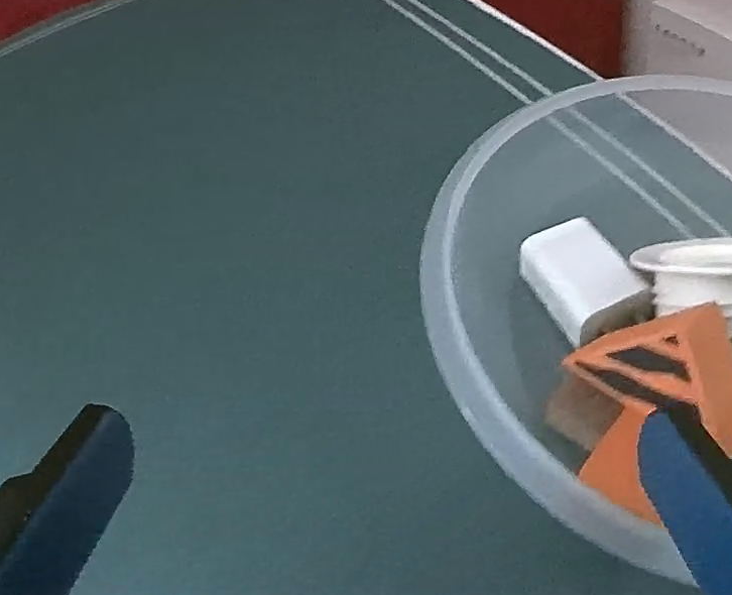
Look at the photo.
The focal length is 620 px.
Prompt: please estimate depth for point (229, 298)
Response: 26.0 cm

Prompt: what is distance of point (420, 51) to the camera
Response: 36.9 cm

Prompt: Need depth of point (35, 247) from the camera.
Response: 30.3 cm

Prompt: What's the z-distance of point (4, 18) from the camera?
Response: 48.8 cm

Prompt: Could you estimate how far point (97, 36) is from the camera?
Response: 48.7 cm

Prompt: Camera-to-point (727, 54) range?
Response: 74.1 cm

Prompt: Camera-to-point (270, 295) range?
Response: 25.8 cm

